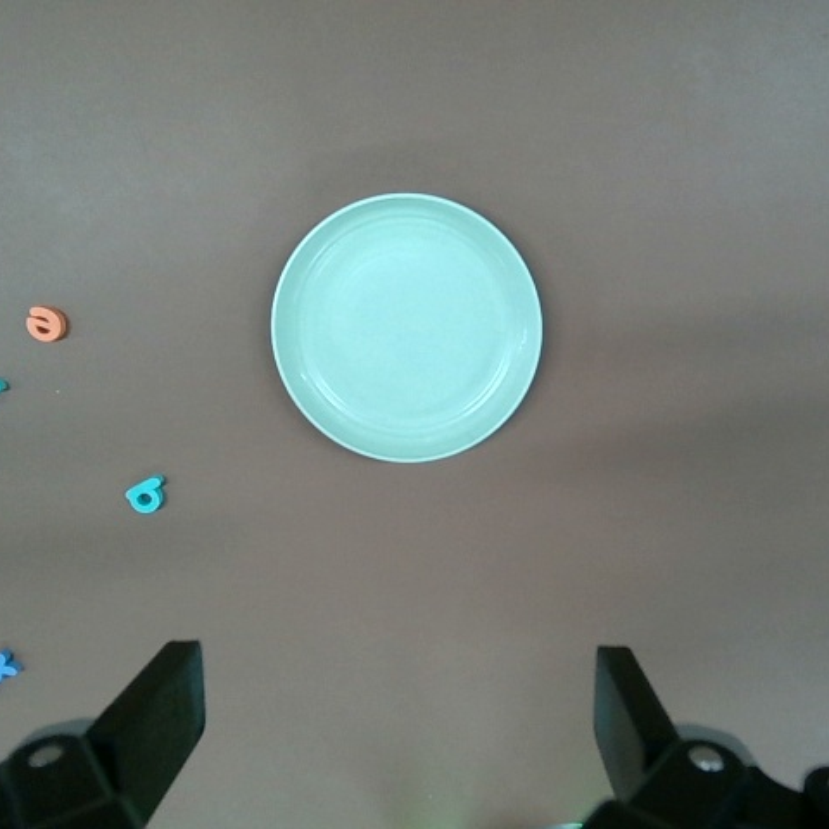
How far does the camera sit from the blue plate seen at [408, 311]? Report lengths in cm.

50.7

